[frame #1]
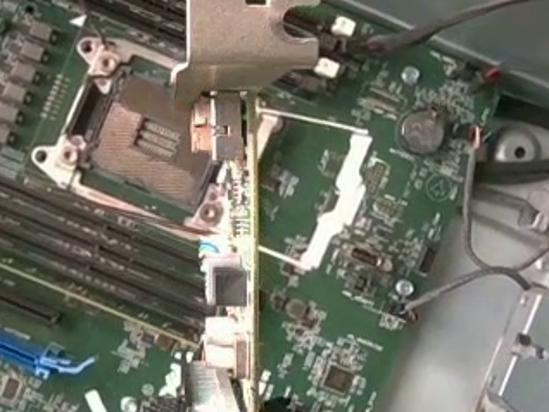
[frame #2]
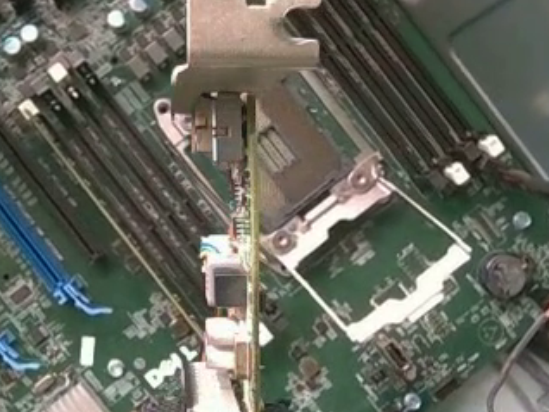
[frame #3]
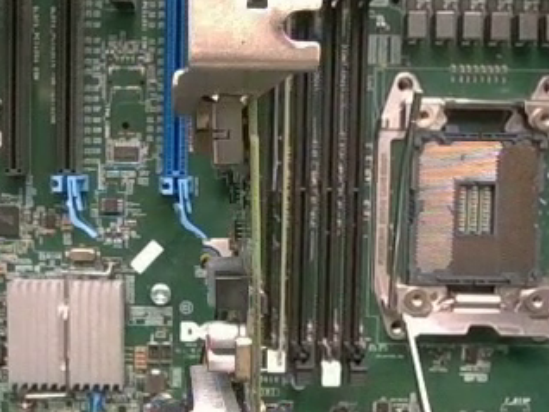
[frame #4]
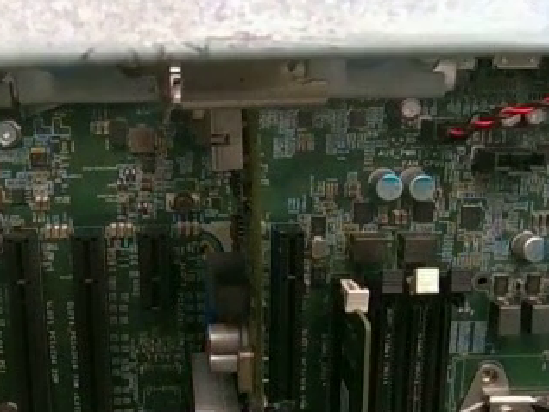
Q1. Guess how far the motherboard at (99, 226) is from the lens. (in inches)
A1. roughly 8.1 inches

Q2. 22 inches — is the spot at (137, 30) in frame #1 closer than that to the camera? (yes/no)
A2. yes

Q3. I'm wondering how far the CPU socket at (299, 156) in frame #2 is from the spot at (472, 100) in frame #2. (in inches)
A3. roughly 3.4 inches

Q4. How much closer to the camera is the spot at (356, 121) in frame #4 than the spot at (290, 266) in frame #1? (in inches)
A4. 4.5 inches

